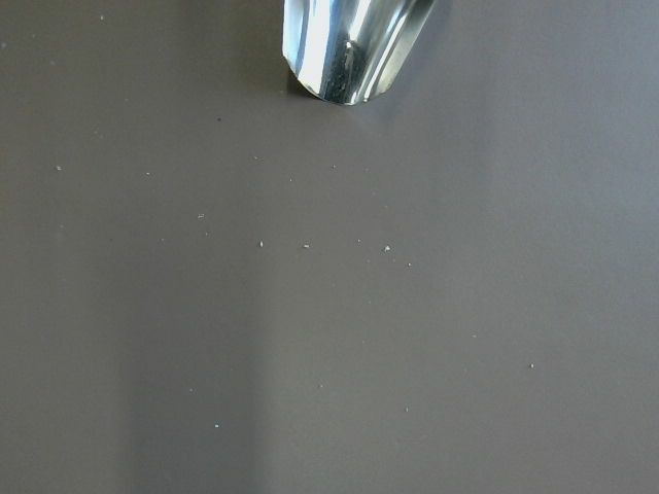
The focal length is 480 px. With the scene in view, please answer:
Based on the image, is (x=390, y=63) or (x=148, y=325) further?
(x=148, y=325)

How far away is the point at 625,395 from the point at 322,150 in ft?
0.84

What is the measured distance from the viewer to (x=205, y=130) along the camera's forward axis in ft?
1.00

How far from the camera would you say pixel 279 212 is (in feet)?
1.01

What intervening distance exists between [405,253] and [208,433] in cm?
17.5

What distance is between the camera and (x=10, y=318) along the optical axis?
1.013 feet

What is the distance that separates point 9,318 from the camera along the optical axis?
0.31 m

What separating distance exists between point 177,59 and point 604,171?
28.3 centimetres

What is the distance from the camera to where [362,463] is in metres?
0.32

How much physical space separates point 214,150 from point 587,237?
247 mm

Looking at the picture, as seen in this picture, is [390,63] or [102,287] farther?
[102,287]

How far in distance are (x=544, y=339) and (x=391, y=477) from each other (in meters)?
0.14

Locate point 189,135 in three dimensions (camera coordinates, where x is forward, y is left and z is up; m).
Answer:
(0.304, 0.090, 0.070)

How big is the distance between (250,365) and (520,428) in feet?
0.60

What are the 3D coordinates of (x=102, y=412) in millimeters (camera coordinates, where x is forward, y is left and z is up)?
(312, 150, -110)

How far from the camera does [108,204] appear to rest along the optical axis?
12.05 inches

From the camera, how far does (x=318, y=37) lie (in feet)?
0.93

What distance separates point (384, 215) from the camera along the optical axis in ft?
1.01

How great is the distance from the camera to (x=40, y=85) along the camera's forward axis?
0.30m

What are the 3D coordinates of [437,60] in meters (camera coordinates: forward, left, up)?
(0.303, -0.068, 0.118)
